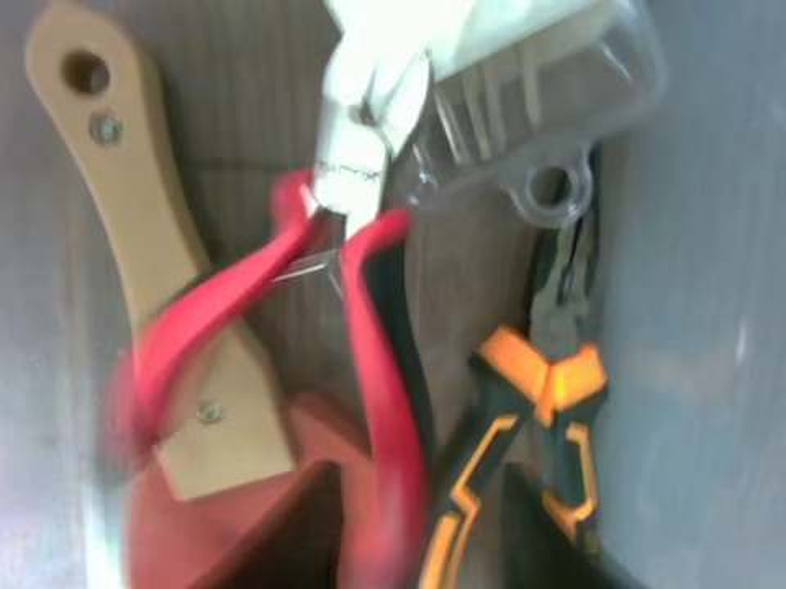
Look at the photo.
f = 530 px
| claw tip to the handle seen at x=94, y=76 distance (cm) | 13 |
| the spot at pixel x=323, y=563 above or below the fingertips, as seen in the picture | below |
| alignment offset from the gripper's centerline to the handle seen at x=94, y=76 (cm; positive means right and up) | -8, 7 |
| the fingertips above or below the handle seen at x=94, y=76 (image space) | below |
